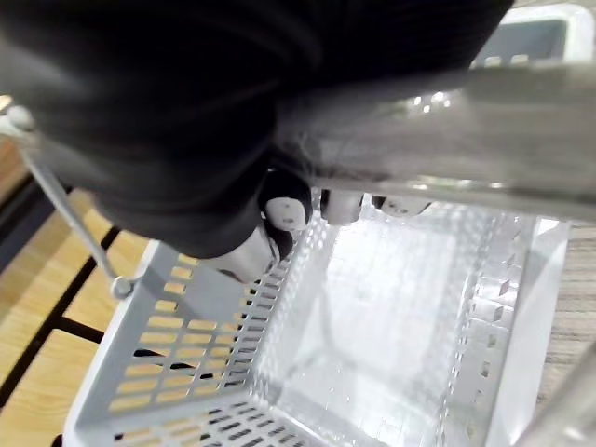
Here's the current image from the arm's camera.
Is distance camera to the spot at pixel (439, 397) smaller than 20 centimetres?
nope
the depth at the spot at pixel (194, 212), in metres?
0.069
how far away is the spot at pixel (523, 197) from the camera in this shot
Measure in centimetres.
6.1
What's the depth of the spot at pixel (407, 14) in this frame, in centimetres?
5.7
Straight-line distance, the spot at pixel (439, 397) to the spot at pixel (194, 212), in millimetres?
329
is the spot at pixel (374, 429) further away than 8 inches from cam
yep
